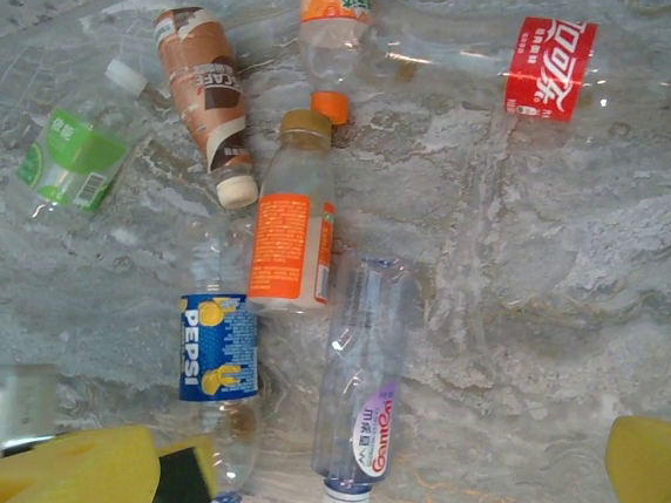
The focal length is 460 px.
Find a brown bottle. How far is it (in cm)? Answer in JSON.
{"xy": [205, 100], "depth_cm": 36.5}
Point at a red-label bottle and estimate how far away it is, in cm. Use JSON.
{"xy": [551, 70], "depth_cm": 28.5}
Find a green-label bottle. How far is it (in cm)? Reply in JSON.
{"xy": [70, 164], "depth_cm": 39.6}
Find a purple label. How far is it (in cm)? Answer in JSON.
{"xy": [365, 412], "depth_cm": 29.9}
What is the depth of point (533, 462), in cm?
31.3
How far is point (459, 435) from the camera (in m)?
0.329
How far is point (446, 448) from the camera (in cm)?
33.0
